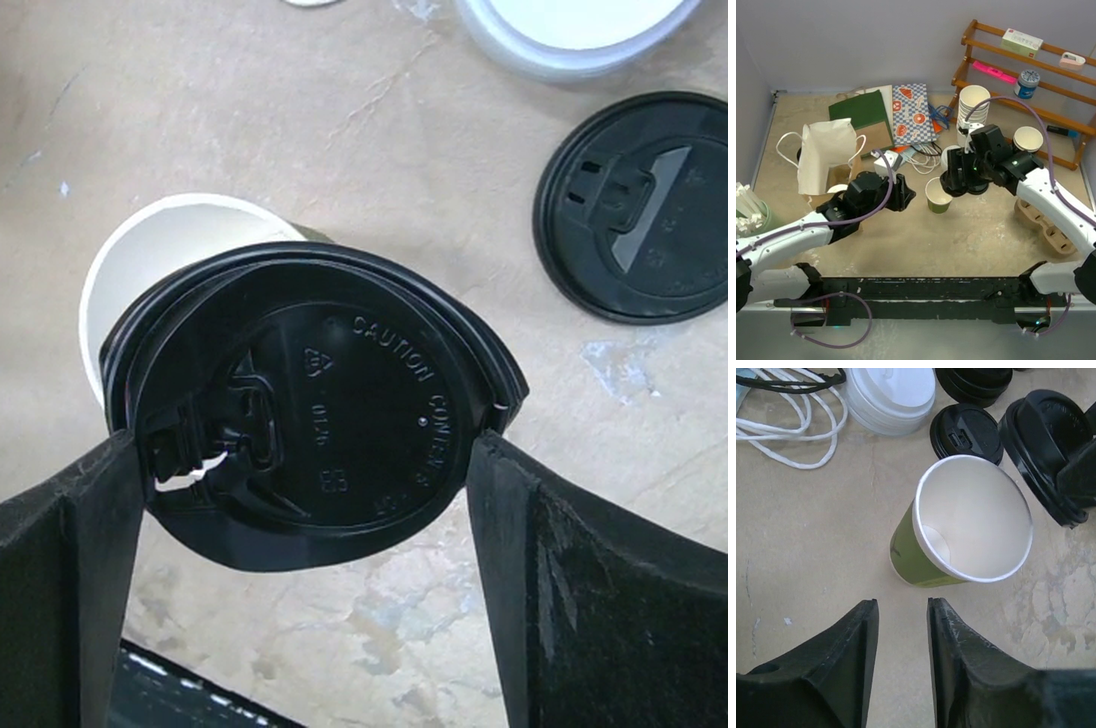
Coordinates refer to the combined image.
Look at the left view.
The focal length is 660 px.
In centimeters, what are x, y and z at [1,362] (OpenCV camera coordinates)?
(-19.5, -0.1, 34.0)

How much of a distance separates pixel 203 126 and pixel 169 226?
0.391ft

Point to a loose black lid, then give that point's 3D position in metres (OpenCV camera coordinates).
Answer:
(660, 205), at (0.111, -0.060, 0.258)

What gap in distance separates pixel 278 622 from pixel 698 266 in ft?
0.855

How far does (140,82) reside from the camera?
0.965 ft

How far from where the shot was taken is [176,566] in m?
0.350

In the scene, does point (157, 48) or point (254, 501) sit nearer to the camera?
point (254, 501)

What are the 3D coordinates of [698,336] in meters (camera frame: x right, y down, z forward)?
(0.137, -0.011, 0.280)

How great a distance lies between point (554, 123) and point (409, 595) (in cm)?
22.6

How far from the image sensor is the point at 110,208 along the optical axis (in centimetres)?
31.0

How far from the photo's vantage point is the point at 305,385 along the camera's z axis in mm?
144

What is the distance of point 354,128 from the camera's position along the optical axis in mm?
284

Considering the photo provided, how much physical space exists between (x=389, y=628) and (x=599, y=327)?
18.0 centimetres

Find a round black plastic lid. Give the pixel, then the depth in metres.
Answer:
(356,380), 0.143 metres

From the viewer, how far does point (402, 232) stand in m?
0.290

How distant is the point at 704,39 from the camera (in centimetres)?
25.7

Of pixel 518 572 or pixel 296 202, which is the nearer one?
pixel 518 572

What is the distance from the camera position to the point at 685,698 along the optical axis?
6.5cm
